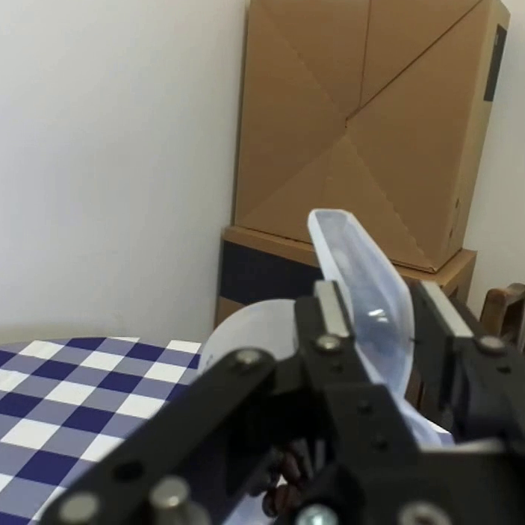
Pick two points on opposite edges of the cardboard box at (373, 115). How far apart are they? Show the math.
Actual span ≈ 54.1 cm
Endpoints: (243, 92), (484, 135)
Apparent span = √((484 − 243)² + (135 − 92)²) = 245 px
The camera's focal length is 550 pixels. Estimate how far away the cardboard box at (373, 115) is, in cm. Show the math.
Depth = focal length × actual span / apparent span = 550 × 54.1 / 245 = 121.4 cm
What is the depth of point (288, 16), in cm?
118.1
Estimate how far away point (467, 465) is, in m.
0.094
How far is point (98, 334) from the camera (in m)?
1.020
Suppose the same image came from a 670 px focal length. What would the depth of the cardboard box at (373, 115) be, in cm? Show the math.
Depth = focal length × actual span / apparent span = 670 × 54.1 / 245 = 147.9 cm
